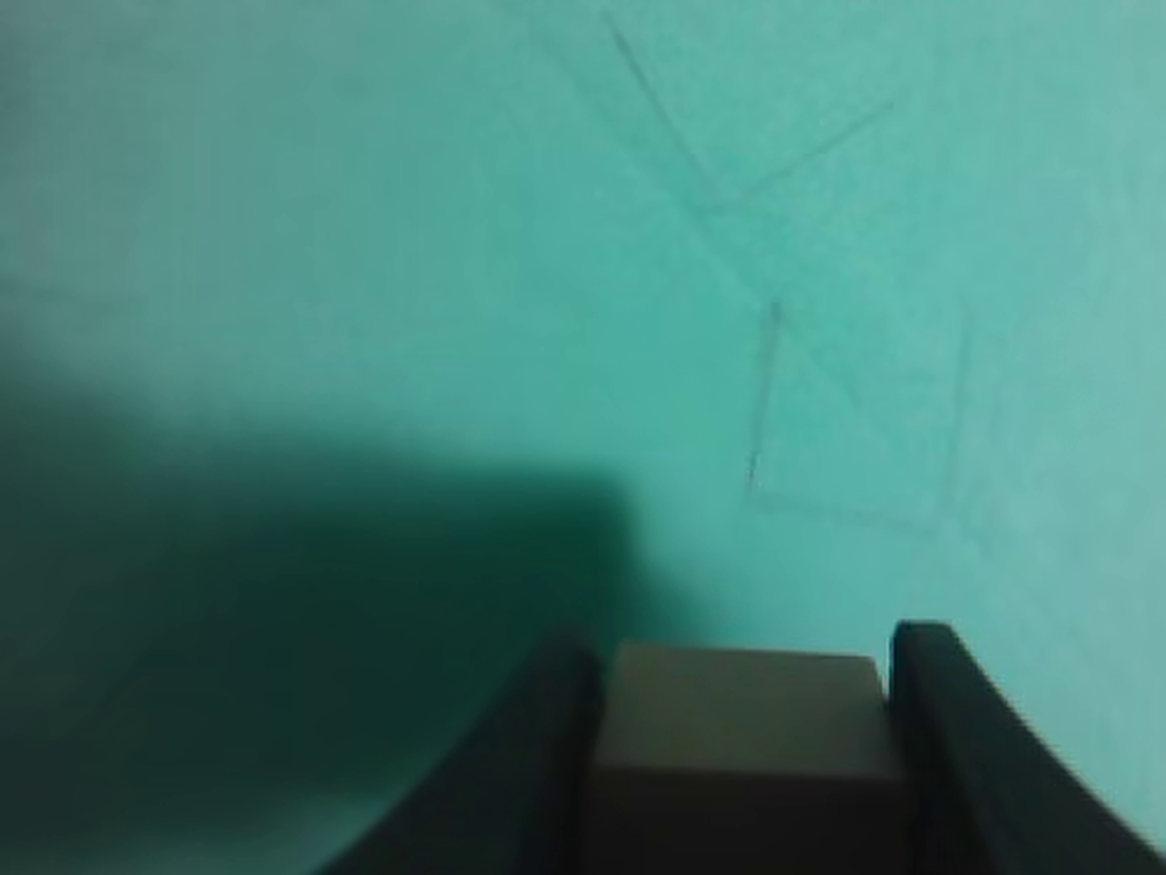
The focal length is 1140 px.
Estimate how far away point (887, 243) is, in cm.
17.2
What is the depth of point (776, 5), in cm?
16.7
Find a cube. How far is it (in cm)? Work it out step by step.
Location: (748, 799)
Edge pixels: (586, 807), (909, 816)
Apparent size = √((909 − 586)² + (816 − 807)²) = 323 px
Physical size ≈ 2.8 cm
Depth = focal length × physical size ÷ apparent size = 1140 × 2.8 ÷ 323 = 9.9 cm
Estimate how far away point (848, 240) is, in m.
0.172
